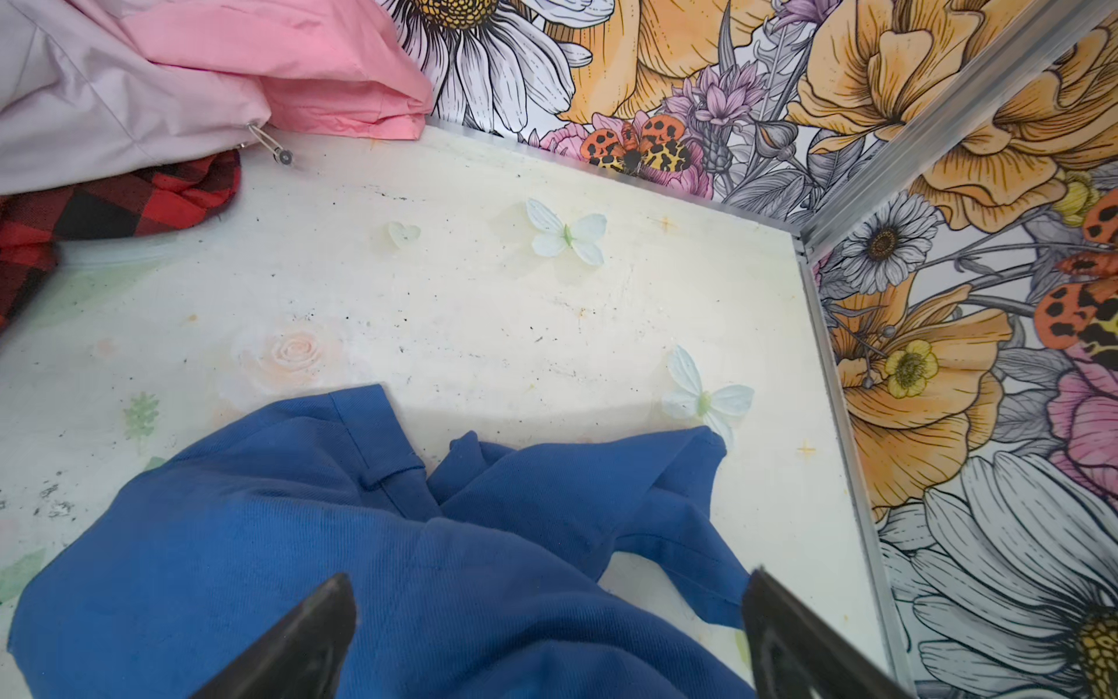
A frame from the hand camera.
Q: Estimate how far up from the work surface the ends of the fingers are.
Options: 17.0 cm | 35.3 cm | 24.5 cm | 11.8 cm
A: 24.5 cm
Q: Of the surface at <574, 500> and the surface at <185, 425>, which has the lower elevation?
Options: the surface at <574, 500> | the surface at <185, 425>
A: the surface at <185, 425>
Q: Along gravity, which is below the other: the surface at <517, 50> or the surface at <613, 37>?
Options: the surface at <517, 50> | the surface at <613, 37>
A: the surface at <517, 50>
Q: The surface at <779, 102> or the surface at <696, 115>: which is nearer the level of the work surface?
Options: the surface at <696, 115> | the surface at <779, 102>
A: the surface at <696, 115>
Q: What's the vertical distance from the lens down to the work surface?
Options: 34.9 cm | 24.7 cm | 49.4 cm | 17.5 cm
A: 34.9 cm
